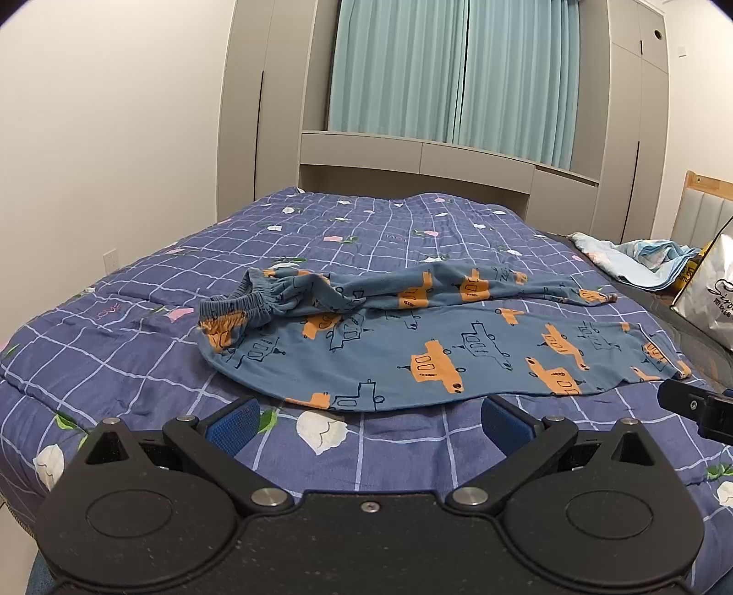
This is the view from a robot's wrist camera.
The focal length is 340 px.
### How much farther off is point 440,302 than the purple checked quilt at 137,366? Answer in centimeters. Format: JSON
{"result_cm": 19.1}

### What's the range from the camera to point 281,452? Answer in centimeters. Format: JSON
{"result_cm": 22.0}

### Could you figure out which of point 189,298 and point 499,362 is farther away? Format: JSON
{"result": "point 189,298"}

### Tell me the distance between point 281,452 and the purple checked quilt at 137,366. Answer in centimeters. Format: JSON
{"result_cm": 18.1}

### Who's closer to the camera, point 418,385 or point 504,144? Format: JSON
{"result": "point 418,385"}

